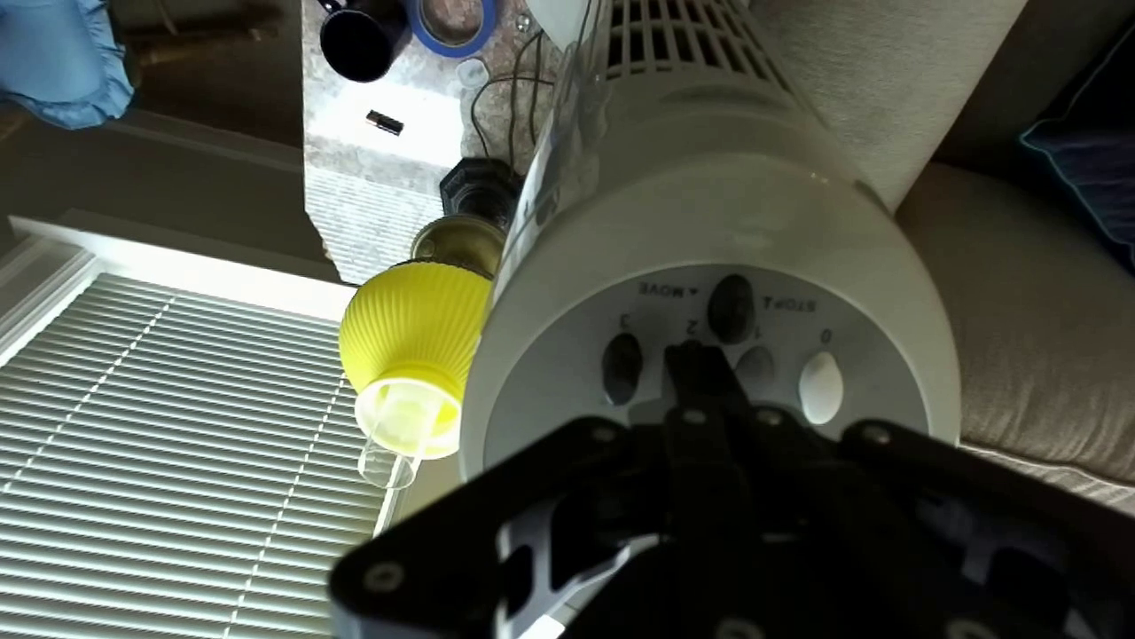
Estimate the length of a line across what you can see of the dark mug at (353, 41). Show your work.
Actual size ≈ 9.9 cm
Edges: (320, 41), (408, 41)
Apparent size = 408 − 320 = 88 px
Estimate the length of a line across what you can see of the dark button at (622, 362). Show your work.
Actual size ≈ 1.9 cm
Edges: (622, 334), (622, 405)
Apparent size = 405 − 334 = 71 px
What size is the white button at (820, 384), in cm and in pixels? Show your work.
Actual size ≈ 1.7 cm
Edges: (814, 356), (828, 420)
Apparent size = √((828 − 814)² + (420 − 356)²) = 66 px
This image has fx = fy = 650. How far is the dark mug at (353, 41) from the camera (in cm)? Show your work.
Depth = focal length × actual size ÷ apparent size = 650 × 9.9 ÷ 88 = 73.1 cm
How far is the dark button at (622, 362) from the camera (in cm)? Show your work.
Depth = focal length × actual size ÷ apparent size = 650 × 1.9 ÷ 71 = 17.4 cm
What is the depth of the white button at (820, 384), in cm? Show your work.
Depth = focal length × actual size ÷ apparent size = 650 × 1.7 ÷ 66 = 16.7 cm
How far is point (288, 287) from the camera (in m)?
1.115
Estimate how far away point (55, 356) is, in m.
0.964
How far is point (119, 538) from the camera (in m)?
0.794
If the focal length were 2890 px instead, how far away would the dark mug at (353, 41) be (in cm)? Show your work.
Depth = focal length × actual size ÷ apparent size = 2890 × 9.9 ÷ 88 = 325.1 cm
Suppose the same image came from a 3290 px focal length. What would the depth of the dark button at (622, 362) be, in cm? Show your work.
Depth = focal length × actual size ÷ apparent size = 3290 × 1.9 ÷ 71 = 88.0 cm
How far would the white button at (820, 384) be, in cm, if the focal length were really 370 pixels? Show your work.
Depth = focal length × actual size ÷ apparent size = 370 × 1.7 ÷ 66 = 9.5 cm
